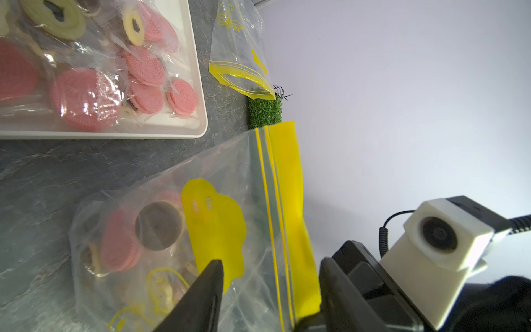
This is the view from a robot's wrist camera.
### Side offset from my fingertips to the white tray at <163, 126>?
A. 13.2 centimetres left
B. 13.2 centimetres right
A.

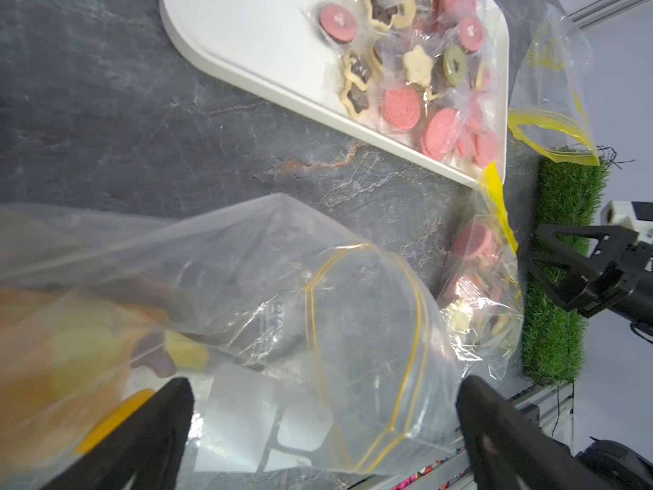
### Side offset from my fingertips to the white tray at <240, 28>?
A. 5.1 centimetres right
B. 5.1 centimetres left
B.

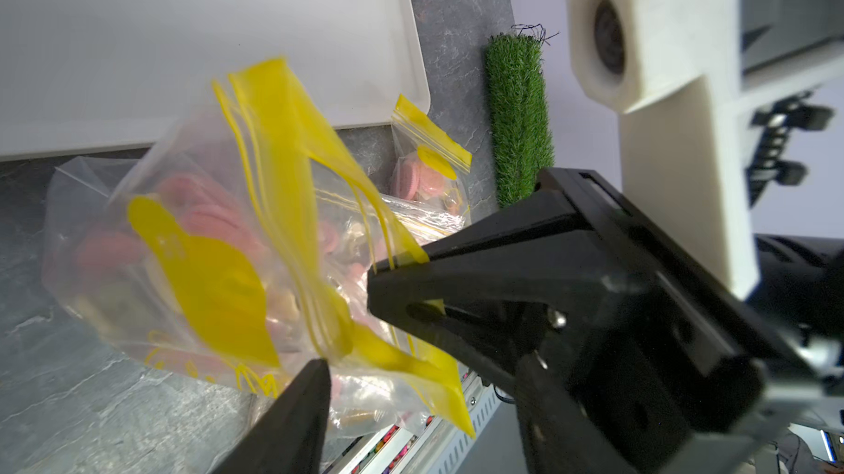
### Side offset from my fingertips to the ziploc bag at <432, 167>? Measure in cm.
1.8 centimetres right

